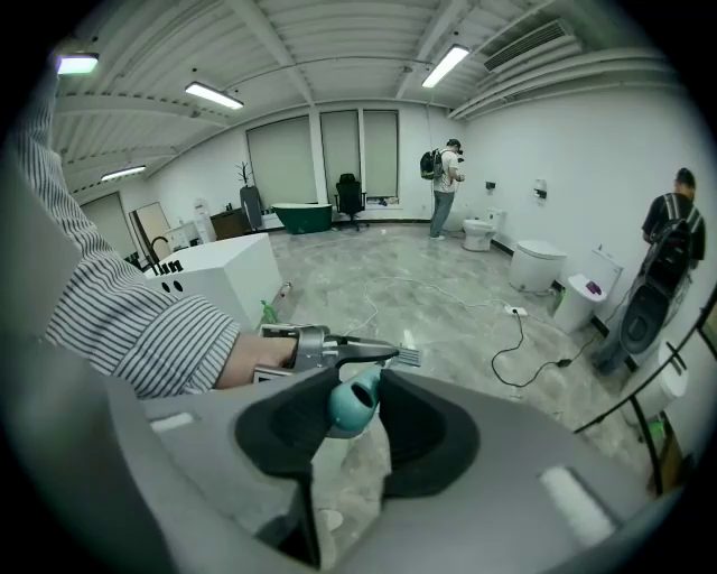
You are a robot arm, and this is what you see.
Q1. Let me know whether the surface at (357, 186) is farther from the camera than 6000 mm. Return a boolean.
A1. false

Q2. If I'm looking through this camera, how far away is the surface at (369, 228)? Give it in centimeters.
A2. 351.8 cm

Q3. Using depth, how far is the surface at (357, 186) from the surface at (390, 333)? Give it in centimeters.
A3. 337.0 cm

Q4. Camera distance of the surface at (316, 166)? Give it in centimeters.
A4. 324.1 cm

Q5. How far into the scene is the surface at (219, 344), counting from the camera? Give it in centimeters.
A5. 12.8 cm

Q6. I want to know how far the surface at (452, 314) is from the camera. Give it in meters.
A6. 1.254 m

